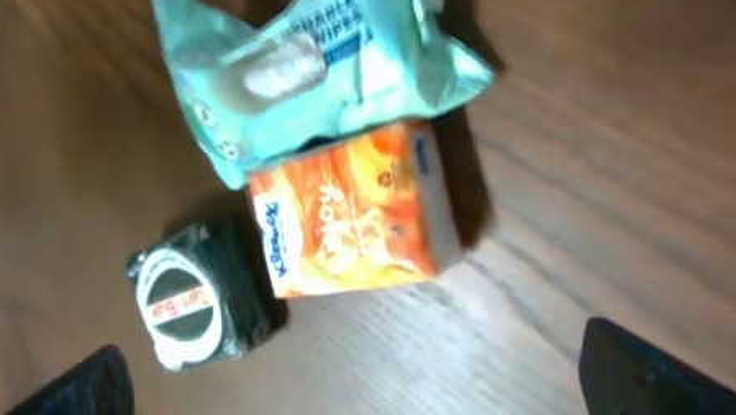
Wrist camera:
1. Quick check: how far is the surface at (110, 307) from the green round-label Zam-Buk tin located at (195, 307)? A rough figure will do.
About 11 centimetres, straight-line.
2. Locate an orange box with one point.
(353, 225)
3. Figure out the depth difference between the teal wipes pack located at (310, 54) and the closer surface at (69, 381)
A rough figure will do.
Close to 10 centimetres.
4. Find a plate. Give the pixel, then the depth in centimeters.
I can't find the plate in this picture.
